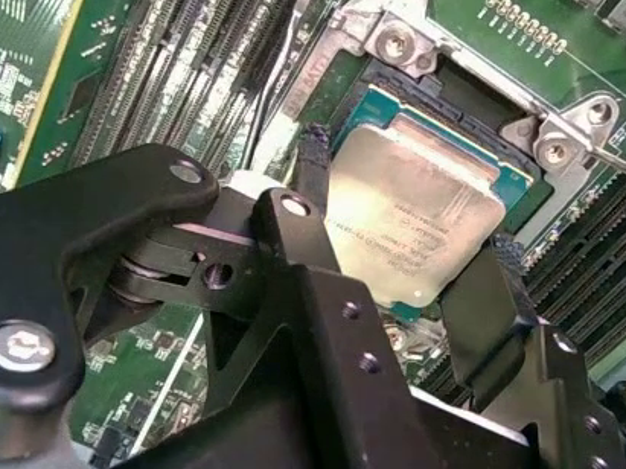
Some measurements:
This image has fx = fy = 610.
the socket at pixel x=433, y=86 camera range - 0.14 meters
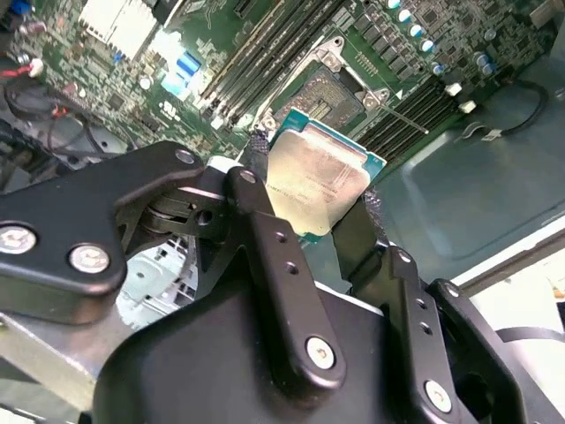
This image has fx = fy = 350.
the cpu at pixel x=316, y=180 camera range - 0.14 meters
